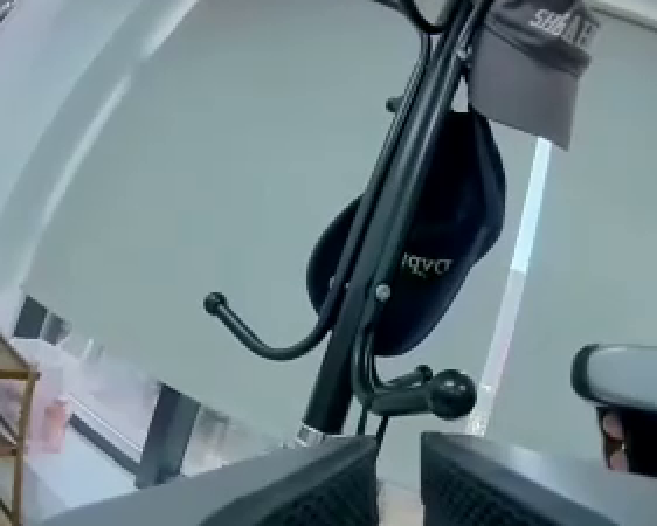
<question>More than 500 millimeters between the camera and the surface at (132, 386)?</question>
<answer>Yes.</answer>
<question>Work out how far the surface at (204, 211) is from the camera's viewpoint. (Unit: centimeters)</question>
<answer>~113.3 centimeters.</answer>
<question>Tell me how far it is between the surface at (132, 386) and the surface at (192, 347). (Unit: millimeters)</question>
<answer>~392 millimeters.</answer>
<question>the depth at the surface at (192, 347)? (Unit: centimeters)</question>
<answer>~100.5 centimeters.</answer>
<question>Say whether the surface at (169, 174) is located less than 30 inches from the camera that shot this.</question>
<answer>No.</answer>
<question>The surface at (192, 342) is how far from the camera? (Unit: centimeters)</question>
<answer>~101.0 centimeters.</answer>
